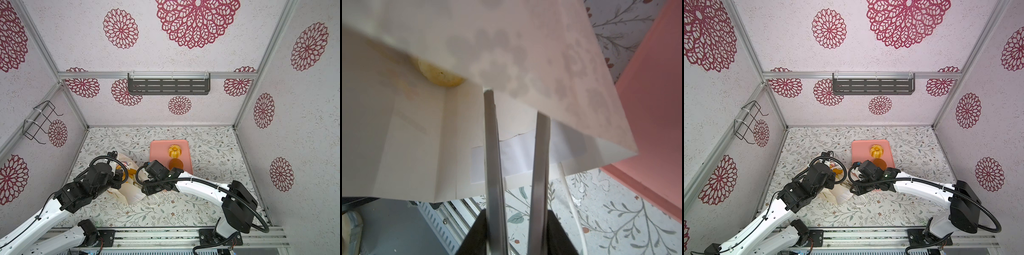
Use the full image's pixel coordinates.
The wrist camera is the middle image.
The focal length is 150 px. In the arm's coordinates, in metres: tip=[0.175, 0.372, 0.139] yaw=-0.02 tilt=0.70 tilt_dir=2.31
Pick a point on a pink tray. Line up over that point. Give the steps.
Pink tray: pixel (677, 94)
Where the gripper would land: (516, 218)
Gap right in the image ≈ 0.109 m
Gap up in the image ≈ 0.084 m
Image right, in the arm's axes = (cos(yaw), sin(yaw)) = (cos(-0.02), sin(-0.02)) = (1.000, -0.020)
Image up, in the arm's axes = (-sin(yaw), cos(yaw)) = (0.020, 1.000)
Move = gap right * image right + gap up * image up = 0.109 * (1.000, -0.020) + 0.084 * (0.020, 1.000) = (0.111, 0.082) m
Target = tip + move = (0.175, 0.372) + (0.111, 0.082) = (0.286, 0.454) m
Length of the move = sqrt(0.111^2 + 0.082^2) = 0.138 m
Lined up already (within 0.02 m)? 0.138 >= 0.02, so no
